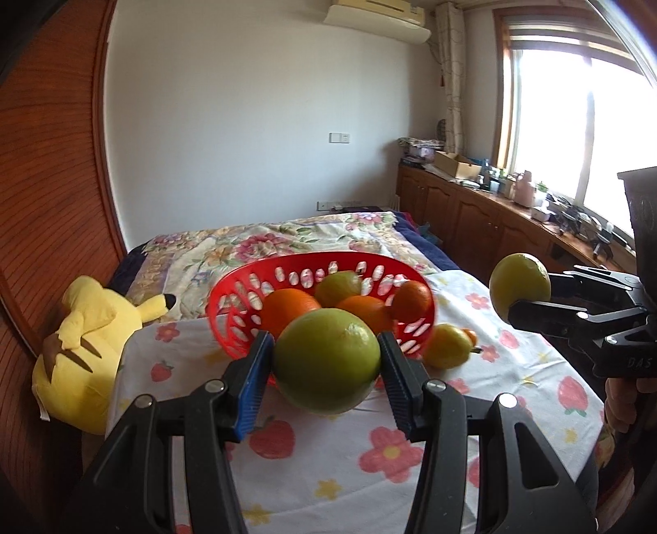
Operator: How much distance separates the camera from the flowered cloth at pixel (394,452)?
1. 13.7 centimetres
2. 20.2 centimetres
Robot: 2. 20.2 centimetres
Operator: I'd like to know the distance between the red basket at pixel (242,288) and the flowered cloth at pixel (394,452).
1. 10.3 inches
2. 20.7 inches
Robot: 1. 10.3 inches
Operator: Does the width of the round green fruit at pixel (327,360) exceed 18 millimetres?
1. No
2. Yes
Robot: 2. Yes
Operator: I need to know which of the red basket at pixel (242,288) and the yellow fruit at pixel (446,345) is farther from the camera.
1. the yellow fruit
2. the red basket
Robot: 2. the red basket
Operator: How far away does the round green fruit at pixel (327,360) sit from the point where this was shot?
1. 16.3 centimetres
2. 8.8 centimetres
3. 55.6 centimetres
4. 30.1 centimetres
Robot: 2. 8.8 centimetres
